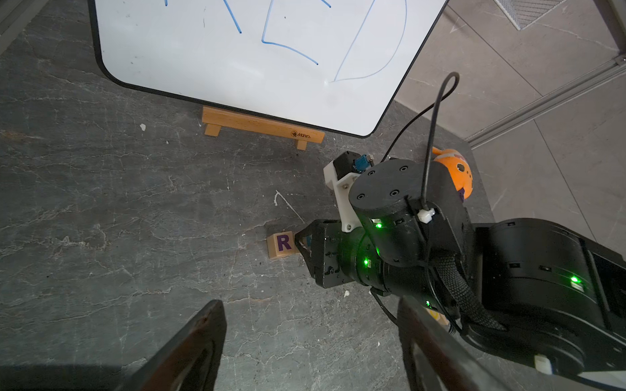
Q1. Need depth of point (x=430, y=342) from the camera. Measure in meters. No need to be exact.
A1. 0.07 m or so.

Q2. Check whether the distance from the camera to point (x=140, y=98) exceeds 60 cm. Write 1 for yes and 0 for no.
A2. 0

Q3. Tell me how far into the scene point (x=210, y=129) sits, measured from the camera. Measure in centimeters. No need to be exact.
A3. The camera is 33 cm from point (x=210, y=129).

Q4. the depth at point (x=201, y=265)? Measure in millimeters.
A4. Somewhere near 281 mm.

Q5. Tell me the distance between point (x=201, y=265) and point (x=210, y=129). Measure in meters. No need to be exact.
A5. Somewhere around 0.18 m.

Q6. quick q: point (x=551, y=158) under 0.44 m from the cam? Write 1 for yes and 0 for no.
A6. 0

